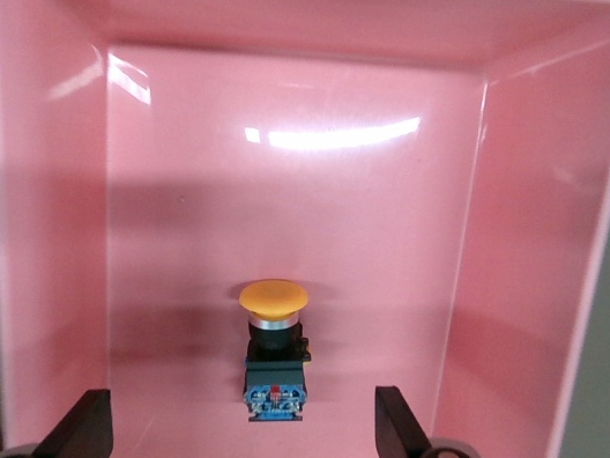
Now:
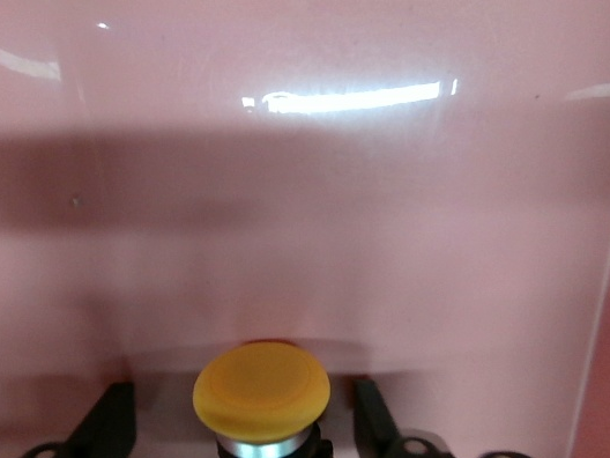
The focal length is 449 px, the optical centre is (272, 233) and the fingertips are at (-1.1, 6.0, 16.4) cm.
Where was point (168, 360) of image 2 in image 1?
[222, 290]
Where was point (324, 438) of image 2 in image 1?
[304, 336]
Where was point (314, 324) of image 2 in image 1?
[302, 272]
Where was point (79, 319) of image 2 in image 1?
[175, 267]
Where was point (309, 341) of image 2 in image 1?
[298, 281]
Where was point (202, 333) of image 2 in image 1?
[242, 275]
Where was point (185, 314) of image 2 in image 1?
[233, 263]
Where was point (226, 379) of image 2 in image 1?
[256, 291]
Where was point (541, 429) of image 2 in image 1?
[425, 343]
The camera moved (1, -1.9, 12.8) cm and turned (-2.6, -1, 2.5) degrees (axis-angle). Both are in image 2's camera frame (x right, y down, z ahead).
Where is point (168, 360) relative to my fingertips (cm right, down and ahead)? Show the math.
In image 1: (222, 290)
Lens distortion: small
Without the rotation = (222, 290) rotated by (2.6, 1, -2.5) degrees = (232, 271)
Parallax in y = 271 - 360 = -89 px
Pixels from centre = 271 - 233 = 38 px
Depth = (focal length * move down - pixels from centre * move ahead) / parallax = (449 * (-1.9) - 38 * 12.8) / (-89) = (-853.1 - 486.4) / (-89) = -1339.5 / (-89) = 15.1 cm
Right of the camera = (x - centre x) * depth / focal length = (168 - 272) * 15.1 / 449 = -3.5 cm
Down from the camera = (y - centre y) * depth / focal length = (360 - 233) * 15.1 / 449 = 4.3 cm
From the fingertips = (right, down, depth) - fingertips = (-3.5, 4.3, 15.1) - (-1.1, 6.0, 16.4) = (-2.4, -1.7, -1.3) cm
Between the fingers? no
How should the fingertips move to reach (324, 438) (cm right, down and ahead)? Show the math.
In image 1: (304, 336)
Lens distortion: small
Without the rotation = (304, 336) rotated by (2.6, 1, -2.5) degrees = (316, 313)
Parallax in y = 313 - 438 = -125 px
Pixels from centre = 313 - 233 = 80 px
Depth = (focal length * move down - pixels from centre * move ahead) / parallax = (449 * (-1.9) - 80 * 12.8) / (-125) = (-853.1 - 1024) / (-125) = -1877.1 / (-125) = 15.0 cm
Right of the camera = (x - centre x) * depth / focal length = (324 - 272) * 15.0 / 449 = 1.7 cm
Down from the camera = (y - centre y) * depth / focal length = (438 - 233) * 15.0 / 449 = 6.8 cm
From the fingertips = (right, down, depth) - fingertips = (1.7, 6.8, 15.0) - (-1.1, 6.0, 16.4) = (2.8, 0.8, -1.4) cm
Between the fingers? maybe
